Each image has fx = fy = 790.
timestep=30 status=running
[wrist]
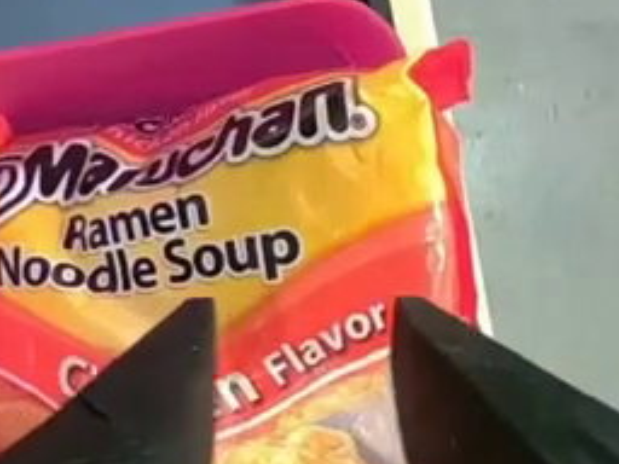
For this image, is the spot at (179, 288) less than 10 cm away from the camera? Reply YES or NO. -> NO
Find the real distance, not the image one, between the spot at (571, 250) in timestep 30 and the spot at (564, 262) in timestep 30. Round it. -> about 2 cm
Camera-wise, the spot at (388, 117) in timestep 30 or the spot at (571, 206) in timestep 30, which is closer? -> the spot at (388, 117) in timestep 30
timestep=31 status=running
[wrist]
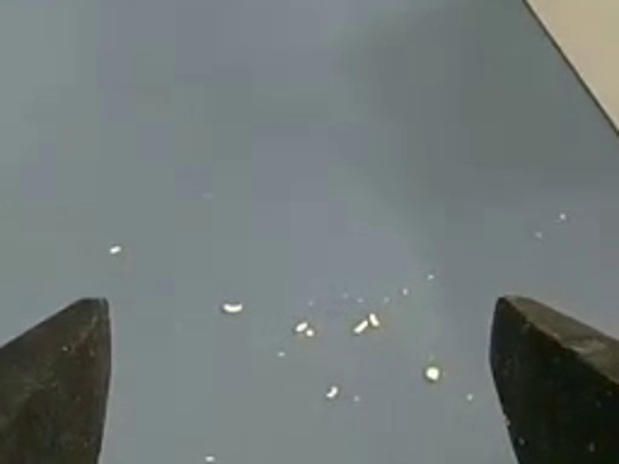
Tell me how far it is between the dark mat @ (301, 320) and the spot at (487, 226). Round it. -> about 10 cm
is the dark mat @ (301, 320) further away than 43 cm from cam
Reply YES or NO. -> NO
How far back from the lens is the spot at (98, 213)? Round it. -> about 32 cm
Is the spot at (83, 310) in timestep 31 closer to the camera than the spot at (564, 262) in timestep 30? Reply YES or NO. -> YES
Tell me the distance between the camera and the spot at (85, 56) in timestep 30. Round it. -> about 14 cm
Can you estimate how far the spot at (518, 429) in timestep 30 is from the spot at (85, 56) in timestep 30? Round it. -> about 10 cm
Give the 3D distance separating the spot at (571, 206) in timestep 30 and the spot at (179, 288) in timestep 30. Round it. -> about 104 cm
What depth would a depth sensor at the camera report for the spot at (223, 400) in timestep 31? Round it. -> about 27 cm
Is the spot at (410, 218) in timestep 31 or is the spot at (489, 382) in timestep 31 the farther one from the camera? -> the spot at (410, 218) in timestep 31
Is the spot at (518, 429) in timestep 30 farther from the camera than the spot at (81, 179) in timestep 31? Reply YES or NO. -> NO
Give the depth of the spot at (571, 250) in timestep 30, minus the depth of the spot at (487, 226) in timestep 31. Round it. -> 77 cm
